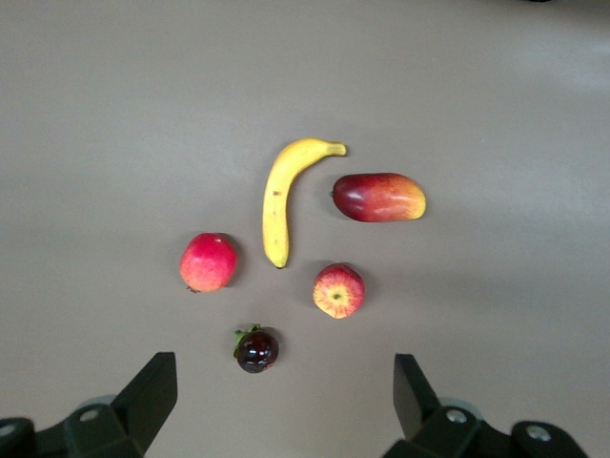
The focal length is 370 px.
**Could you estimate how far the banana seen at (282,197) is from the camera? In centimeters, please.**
Along the camera's viewing axis, the banana seen at (282,197) is 49.6 cm out.

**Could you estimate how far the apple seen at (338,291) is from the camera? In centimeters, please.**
Along the camera's viewing axis, the apple seen at (338,291) is 47.8 cm out.

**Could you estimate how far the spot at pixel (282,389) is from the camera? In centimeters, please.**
Along the camera's viewing axis, the spot at pixel (282,389) is 56.5 cm out.

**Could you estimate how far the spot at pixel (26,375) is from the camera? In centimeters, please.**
Along the camera's viewing axis, the spot at pixel (26,375) is 59.8 cm out.

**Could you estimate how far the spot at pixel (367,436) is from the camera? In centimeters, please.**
Along the camera's viewing axis, the spot at pixel (367,436) is 56.2 cm out.

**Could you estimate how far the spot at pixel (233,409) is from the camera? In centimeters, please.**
Along the camera's viewing axis, the spot at pixel (233,409) is 57.7 cm out.

